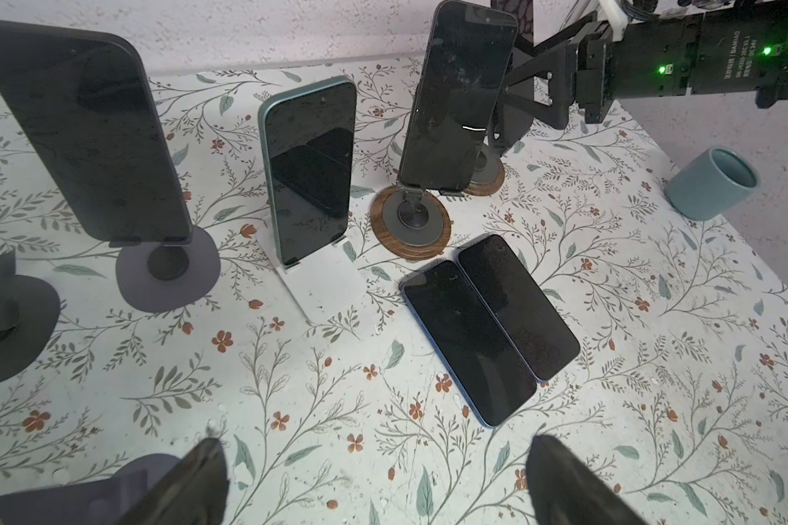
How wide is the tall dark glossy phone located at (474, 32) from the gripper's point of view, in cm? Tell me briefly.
Looks like 7.2 centimeters.
